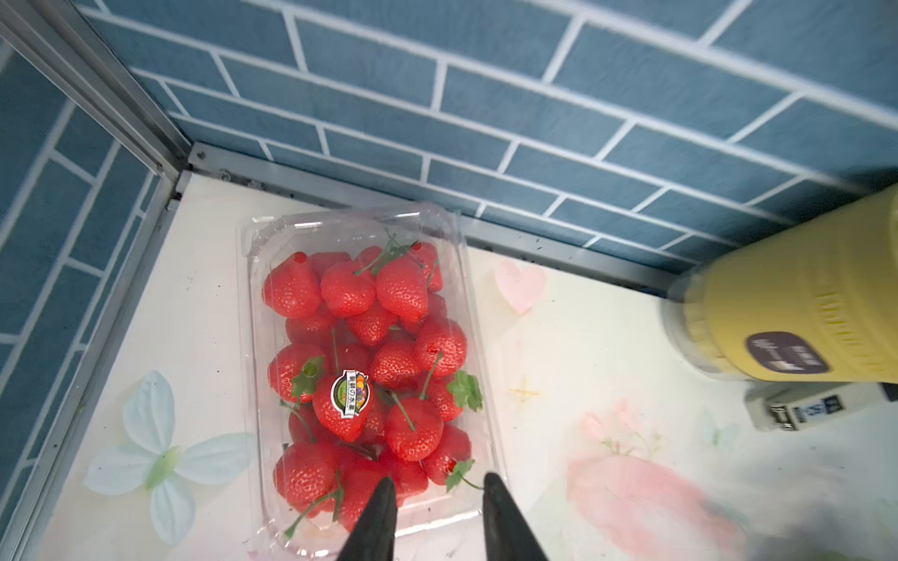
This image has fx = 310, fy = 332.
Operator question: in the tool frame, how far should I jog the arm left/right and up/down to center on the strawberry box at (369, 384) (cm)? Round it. left by 4 centimetres, down by 4 centimetres
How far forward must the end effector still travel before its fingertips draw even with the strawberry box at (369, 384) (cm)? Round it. 9 centimetres
